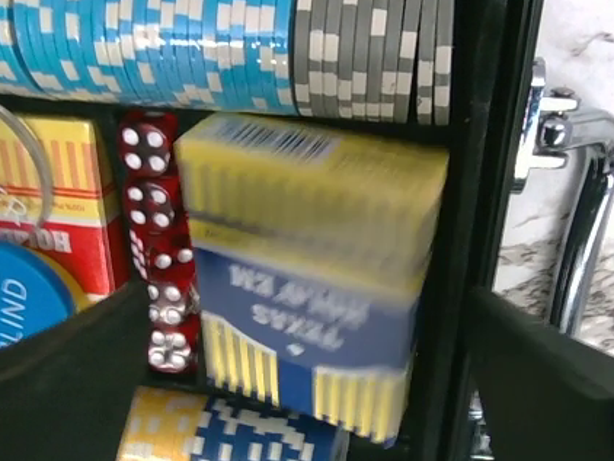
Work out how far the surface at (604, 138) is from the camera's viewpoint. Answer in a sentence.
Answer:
From where the picture was taken, the surface at (604, 138) is about 6.0 inches away.
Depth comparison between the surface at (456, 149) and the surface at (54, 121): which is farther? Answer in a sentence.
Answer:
From the camera's viewpoint, the farther of the surface at (456, 149) and the surface at (54, 121) is the surface at (54, 121).
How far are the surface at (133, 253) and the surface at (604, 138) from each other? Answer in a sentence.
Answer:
The segment joining the surface at (133, 253) and the surface at (604, 138) has a length of 5.9 inches.
